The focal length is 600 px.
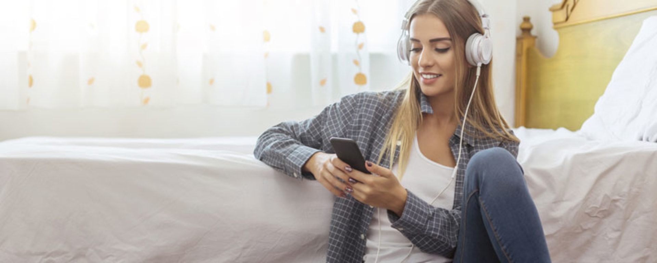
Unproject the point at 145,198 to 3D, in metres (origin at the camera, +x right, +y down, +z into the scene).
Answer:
(-0.33, 0.12, 1.07)

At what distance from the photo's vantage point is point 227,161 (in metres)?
1.15

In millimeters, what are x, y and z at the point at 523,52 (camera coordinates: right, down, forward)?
(766, -309, 2357)

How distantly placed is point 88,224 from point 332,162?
44cm

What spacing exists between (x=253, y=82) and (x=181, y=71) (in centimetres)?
25

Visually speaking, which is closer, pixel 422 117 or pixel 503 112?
pixel 422 117

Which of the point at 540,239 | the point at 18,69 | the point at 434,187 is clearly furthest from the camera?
the point at 18,69

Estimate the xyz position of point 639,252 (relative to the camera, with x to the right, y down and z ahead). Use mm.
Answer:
(638, 249, 1232)

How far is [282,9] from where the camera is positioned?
2148 millimetres

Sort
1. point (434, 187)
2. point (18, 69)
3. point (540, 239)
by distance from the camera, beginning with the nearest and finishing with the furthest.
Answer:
1. point (540, 239)
2. point (434, 187)
3. point (18, 69)

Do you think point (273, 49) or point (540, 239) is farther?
point (273, 49)

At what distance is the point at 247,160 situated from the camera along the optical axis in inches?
46.1

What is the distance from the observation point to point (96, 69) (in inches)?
80.7

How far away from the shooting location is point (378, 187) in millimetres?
951

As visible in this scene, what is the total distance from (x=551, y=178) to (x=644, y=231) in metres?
0.22

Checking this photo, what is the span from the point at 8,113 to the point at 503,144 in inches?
68.1

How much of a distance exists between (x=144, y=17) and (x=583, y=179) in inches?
58.8

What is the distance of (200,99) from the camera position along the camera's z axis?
2.13m

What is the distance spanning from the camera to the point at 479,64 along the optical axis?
1.14 meters

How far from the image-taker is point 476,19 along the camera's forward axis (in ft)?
3.80

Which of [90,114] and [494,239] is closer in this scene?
[494,239]

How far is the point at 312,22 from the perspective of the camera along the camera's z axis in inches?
84.6

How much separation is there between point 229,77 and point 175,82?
0.19 meters
